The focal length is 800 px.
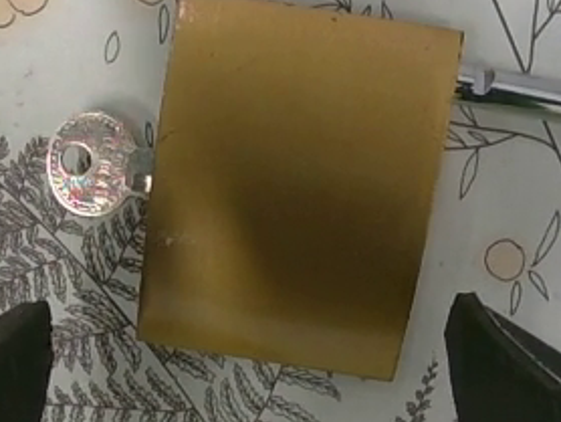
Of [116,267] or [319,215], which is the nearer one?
[319,215]

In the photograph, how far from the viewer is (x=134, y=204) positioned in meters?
0.161

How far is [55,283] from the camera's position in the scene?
165mm

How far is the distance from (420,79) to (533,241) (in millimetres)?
44

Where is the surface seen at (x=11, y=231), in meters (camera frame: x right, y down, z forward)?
(-0.056, 0.004, 0.163)

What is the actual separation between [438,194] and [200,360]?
6.0 centimetres

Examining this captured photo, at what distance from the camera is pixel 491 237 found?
15.8 centimetres

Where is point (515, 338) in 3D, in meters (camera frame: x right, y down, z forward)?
(0.036, 0.019, 0.121)

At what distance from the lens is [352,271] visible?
14.4cm

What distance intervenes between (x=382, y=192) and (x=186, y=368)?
0.060 meters

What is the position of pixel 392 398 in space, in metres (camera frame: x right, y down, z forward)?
(0.023, 0.039, 0.167)

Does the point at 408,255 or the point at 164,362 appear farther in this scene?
the point at 164,362

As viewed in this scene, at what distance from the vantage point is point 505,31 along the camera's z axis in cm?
14.9

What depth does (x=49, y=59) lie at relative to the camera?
0.155 metres

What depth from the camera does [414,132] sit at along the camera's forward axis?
0.453ft

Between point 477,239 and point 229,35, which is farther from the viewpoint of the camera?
point 477,239

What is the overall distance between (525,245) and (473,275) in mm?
12

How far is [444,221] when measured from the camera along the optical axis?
6.21 inches

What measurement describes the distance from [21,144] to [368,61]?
0.072 metres

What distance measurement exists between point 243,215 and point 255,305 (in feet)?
0.057

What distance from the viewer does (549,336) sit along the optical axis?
162mm
